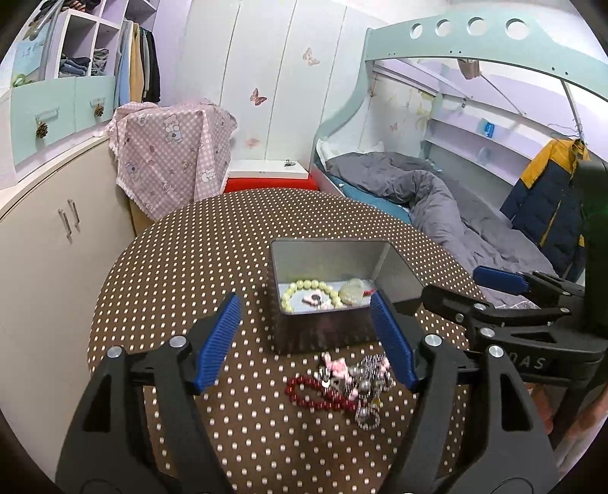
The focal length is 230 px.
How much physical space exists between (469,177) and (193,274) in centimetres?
207.6

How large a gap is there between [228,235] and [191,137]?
2.573ft

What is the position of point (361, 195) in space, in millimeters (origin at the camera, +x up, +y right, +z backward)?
(223, 322, -1313)

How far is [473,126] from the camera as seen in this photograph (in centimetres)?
143.5

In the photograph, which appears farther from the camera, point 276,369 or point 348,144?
point 348,144

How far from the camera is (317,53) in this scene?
1.364m

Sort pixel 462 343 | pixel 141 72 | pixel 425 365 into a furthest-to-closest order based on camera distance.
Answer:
pixel 141 72
pixel 462 343
pixel 425 365

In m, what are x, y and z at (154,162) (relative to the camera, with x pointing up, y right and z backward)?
(0.330, -0.689, -0.876)

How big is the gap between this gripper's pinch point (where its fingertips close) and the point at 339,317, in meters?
0.060

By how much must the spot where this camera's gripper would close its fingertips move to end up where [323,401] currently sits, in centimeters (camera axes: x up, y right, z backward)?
(-10.6, 1.5, -3.1)

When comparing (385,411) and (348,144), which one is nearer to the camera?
(385,411)

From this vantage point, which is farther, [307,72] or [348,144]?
[348,144]

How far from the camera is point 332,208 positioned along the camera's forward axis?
46.5cm

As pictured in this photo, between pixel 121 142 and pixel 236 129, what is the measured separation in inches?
37.52

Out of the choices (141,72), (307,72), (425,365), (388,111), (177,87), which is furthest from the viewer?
(388,111)

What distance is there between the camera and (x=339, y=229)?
40.3cm

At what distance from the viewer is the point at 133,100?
2.731ft

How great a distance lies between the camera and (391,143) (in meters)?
1.941

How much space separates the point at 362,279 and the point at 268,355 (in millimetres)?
157

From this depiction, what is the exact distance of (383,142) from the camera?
1919mm

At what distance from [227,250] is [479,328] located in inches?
11.68

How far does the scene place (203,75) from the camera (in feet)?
4.089

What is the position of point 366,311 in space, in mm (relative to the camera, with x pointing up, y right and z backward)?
(-62, 49, -179)

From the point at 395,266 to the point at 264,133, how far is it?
65.19 inches

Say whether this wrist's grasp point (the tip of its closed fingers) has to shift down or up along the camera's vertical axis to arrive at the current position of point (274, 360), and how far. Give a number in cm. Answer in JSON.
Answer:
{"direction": "down", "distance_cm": 7.9}

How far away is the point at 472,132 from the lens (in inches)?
54.44

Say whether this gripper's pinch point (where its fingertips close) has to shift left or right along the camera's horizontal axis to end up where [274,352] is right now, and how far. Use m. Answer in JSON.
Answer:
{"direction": "left", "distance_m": 0.028}
